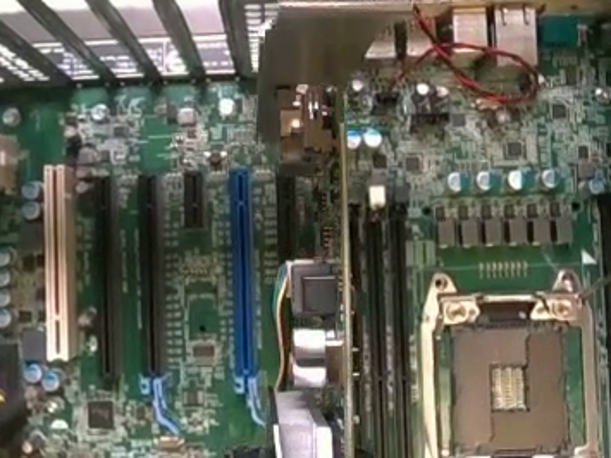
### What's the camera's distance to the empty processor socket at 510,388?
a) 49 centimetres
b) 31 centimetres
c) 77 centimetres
b)

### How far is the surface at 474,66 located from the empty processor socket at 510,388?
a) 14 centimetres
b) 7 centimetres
a)

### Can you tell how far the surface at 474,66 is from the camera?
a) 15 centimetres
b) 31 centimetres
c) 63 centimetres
b)

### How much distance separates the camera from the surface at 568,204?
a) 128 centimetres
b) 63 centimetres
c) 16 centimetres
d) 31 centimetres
d)

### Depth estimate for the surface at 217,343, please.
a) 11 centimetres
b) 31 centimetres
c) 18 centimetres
b)

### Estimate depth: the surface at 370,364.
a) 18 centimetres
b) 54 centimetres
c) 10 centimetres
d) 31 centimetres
d)

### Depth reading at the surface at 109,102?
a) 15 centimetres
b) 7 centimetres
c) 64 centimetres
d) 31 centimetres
d)

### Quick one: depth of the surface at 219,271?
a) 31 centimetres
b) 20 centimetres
a)

